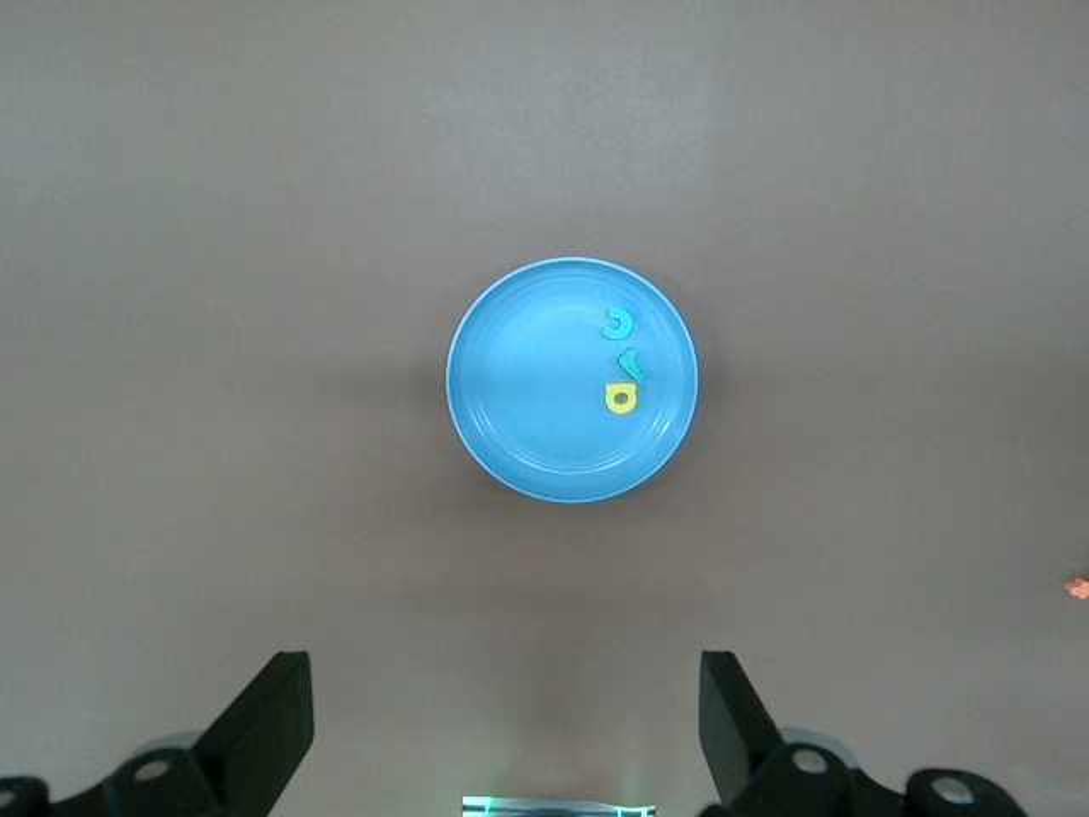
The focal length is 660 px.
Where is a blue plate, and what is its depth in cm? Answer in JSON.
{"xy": [572, 375], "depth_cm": 53.6}
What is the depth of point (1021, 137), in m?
0.485
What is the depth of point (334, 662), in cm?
62.0
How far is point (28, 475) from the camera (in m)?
0.576
